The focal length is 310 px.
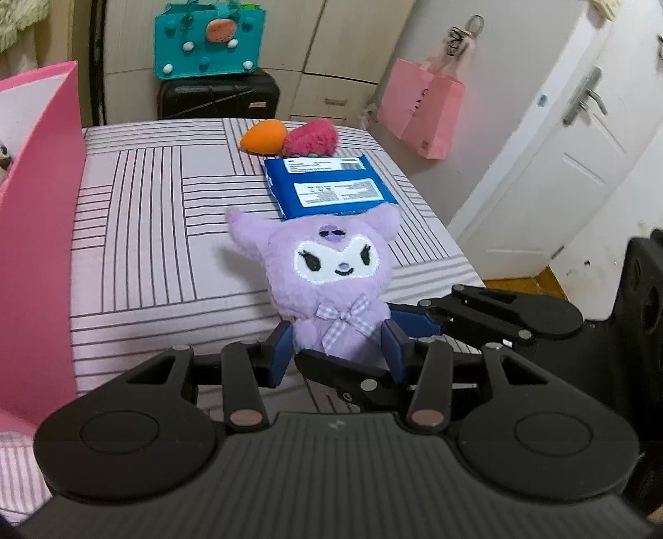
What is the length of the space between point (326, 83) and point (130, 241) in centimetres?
109.2

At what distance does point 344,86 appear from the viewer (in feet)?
3.646

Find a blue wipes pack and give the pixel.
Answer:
[331, 186]

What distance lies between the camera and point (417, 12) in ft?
2.921

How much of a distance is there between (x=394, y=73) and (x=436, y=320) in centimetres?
103.2

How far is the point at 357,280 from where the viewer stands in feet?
0.540

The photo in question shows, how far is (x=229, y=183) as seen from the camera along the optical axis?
28.3 centimetres

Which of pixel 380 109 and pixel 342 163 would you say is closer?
pixel 342 163

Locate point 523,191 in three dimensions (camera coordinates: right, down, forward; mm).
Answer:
(627, -211, 870)

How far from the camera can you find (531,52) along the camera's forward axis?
55.6cm

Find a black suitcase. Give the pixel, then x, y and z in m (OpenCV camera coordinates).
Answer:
(218,97), at (-0.315, -0.431, 0.724)

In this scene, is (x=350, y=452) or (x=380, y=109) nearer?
(x=350, y=452)

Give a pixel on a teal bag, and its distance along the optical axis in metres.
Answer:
(209, 40), 0.604 metres

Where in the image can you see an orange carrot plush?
[262, 137]

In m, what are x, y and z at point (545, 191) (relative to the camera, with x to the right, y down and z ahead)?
(0.756, -0.228, 0.899)

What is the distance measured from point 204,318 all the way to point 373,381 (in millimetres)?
125

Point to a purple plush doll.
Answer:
(331, 273)

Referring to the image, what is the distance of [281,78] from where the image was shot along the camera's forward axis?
0.981 m

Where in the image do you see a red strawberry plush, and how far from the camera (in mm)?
[311, 138], 306 mm

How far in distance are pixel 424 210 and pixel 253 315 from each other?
0.248 m

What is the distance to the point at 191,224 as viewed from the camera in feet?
0.779

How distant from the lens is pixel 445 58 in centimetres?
79.5

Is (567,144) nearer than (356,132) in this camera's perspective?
No
